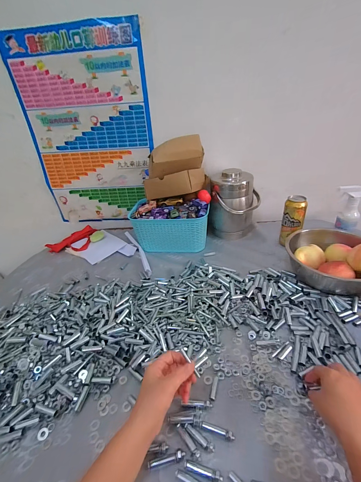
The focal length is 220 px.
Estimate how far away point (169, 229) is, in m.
0.751
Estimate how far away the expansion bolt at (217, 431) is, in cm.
35.6
